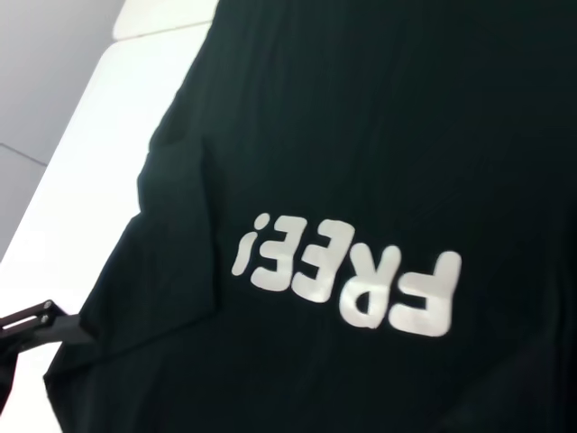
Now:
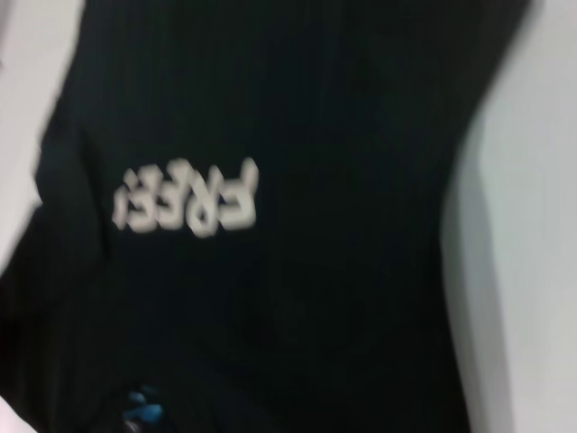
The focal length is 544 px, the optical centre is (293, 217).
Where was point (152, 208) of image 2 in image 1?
[289, 270]
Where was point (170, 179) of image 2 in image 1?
[323, 243]
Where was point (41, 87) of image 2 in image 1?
[161, 80]
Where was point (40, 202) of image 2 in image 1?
[142, 217]
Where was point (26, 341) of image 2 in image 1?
[94, 380]
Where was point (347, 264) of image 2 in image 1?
out of view
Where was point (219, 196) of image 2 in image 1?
[394, 286]
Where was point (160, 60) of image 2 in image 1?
[325, 88]
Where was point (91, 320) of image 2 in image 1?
[183, 386]
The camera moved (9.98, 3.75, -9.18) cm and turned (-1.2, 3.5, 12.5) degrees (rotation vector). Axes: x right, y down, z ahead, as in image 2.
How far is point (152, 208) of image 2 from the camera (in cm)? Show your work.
Same point in image 1: (289, 270)
Lens distortion: small
Without the rotation = (289, 270) rotated by (1.2, -3.5, -12.5) degrees = (266, 262)
Disparity in x = 266 - 152 = 114 px
Pixels from centre = 266 - 293 = -27 px
Depth = (focal length × move right - pixels from centre × move ahead) / disparity = (544 × 9.98 - (-27) × (-9.18)) / 114 = (5429.12 - 247.86) / 114 = 5181.26 / 114 = 45.4 cm
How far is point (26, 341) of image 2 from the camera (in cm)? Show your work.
Same point in image 1: (94, 380)
Lens distortion: small
Without the rotation = (94, 380) rotated by (1.2, -3.5, -12.5) degrees = (97, 415)
Disparity in y = 415 - 341 = 74 px
Pixels from centre = 415 - 217 = 198 px
Depth = (focal length × move down - pixels from centre × move ahead) / disparity = (544 × 3.75 - 198 × (-9.18)) / 74 = (2040 - (-1817.64)) / 74 = 3857.64 / 74 = 52.1 cm
